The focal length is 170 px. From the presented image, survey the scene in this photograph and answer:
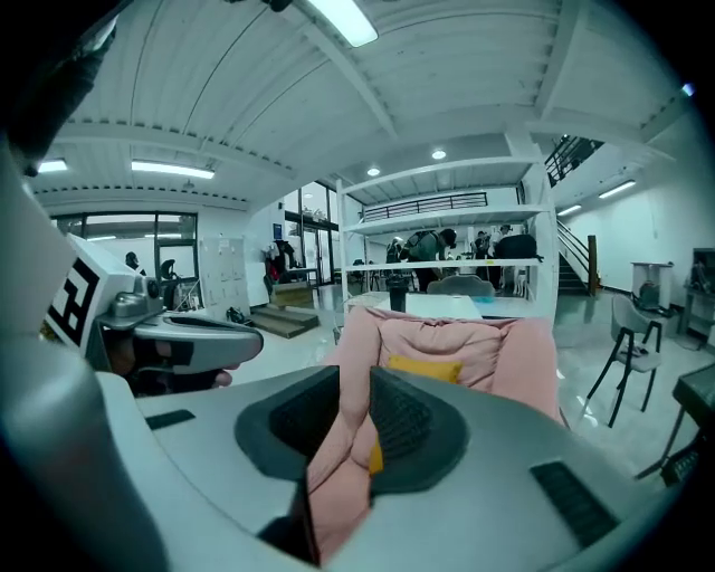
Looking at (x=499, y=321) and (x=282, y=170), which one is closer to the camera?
(x=499, y=321)

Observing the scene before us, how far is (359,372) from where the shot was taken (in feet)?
1.657

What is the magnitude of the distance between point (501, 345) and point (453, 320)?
16.4 cm

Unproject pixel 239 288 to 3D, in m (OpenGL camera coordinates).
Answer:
(-2.695, -0.121, -3.413)

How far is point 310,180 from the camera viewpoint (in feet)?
9.027

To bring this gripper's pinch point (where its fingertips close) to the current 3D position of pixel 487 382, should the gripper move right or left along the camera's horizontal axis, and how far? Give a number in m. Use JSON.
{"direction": "right", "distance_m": 0.366}

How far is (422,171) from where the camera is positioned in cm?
130.9

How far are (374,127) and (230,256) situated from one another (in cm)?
368.6

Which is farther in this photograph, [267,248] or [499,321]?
[267,248]

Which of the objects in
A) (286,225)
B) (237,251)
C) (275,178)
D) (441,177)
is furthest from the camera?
(286,225)

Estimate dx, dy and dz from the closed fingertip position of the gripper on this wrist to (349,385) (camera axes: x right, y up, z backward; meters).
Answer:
(-0.020, -0.267, -0.374)

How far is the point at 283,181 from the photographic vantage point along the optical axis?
3007 mm

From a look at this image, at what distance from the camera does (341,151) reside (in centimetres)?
228.8

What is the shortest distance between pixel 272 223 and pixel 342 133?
350.7cm

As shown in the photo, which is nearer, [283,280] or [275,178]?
[275,178]

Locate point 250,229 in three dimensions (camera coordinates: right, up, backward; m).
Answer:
(-2.887, 1.460, -4.024)

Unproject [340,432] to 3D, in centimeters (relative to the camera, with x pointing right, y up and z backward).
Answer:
(-5.4, -46.3, -42.2)

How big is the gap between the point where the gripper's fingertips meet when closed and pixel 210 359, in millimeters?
112

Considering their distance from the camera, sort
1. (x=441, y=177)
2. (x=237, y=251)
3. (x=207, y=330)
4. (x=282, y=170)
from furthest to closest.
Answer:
(x=237, y=251), (x=282, y=170), (x=441, y=177), (x=207, y=330)

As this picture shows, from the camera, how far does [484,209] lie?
1.114m

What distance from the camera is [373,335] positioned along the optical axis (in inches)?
22.62

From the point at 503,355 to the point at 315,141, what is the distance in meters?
3.063

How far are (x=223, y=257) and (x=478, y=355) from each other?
4.284 metres

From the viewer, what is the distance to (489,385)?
35.3 centimetres

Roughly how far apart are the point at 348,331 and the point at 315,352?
1820mm

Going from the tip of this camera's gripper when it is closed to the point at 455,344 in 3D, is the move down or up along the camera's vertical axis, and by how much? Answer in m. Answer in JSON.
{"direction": "down", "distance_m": 0.122}

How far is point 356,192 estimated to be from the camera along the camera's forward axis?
5.882 ft
